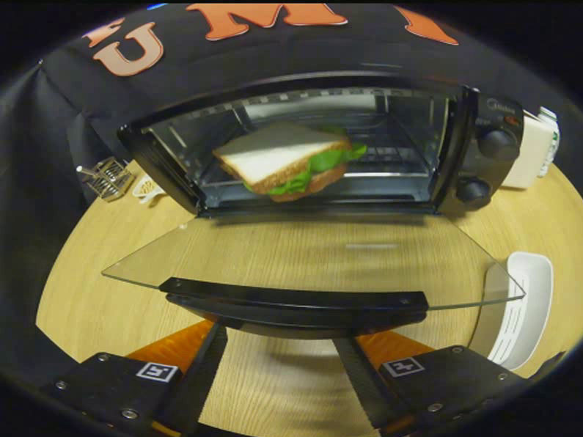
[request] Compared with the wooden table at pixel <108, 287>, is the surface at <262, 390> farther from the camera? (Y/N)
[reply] N
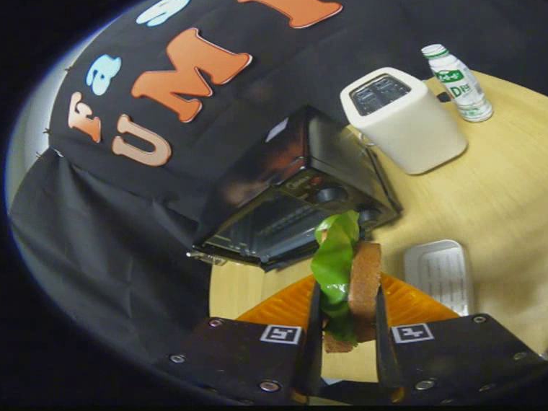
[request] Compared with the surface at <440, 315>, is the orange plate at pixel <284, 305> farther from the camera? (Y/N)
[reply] Y
